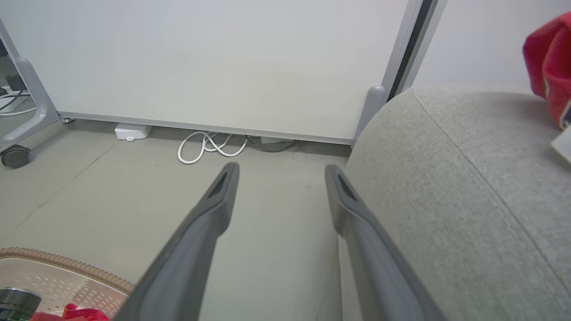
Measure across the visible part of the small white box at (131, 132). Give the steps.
True span ≈ 9.8 cm
Edges: (115, 131), (148, 134)
Span in the image = √((148 − 115)² + (134 − 131)²) = 33 px
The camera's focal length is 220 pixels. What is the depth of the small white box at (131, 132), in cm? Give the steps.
Depth = focal length × true span / span in the image = 220 × 9.8 / 33 = 65.3 cm
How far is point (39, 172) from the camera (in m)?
0.56
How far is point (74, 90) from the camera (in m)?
0.60
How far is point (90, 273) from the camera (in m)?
0.24
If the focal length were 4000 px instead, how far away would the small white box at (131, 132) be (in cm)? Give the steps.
Depth = focal length × true span / span in the image = 4000 × 9.8 / 33 = 1187.9 cm
